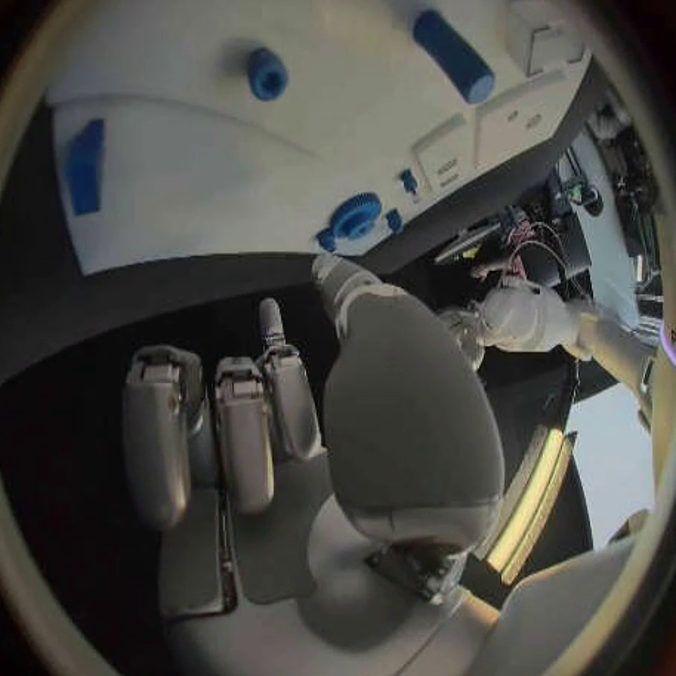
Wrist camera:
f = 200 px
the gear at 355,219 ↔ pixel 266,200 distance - 10 cm.
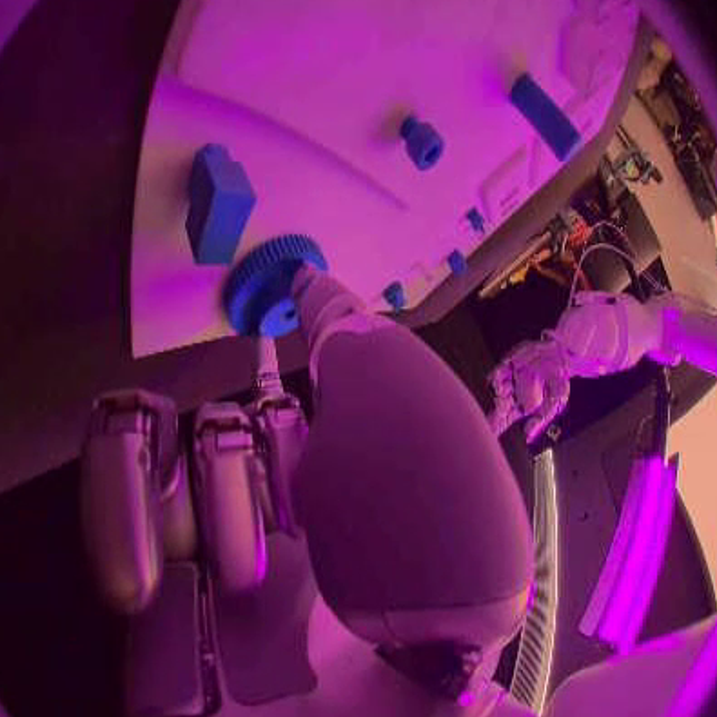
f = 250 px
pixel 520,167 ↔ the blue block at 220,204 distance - 24 cm.
